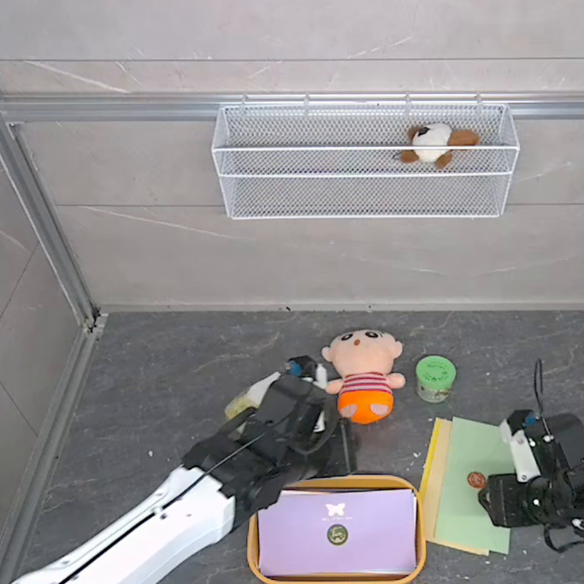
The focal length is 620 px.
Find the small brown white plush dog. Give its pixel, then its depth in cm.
(434, 144), 88.3 cm
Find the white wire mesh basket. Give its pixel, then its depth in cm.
(408, 160), 90.0 cm
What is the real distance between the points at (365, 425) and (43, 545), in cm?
52.6
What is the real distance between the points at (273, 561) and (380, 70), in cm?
72.1
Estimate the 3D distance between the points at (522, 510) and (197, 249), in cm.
74.1
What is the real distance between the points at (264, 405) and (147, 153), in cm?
59.1
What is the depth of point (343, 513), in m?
0.882
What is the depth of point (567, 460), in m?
0.682
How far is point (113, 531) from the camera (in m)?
0.498
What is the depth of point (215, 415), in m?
1.072
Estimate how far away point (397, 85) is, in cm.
92.4
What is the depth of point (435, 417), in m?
1.063
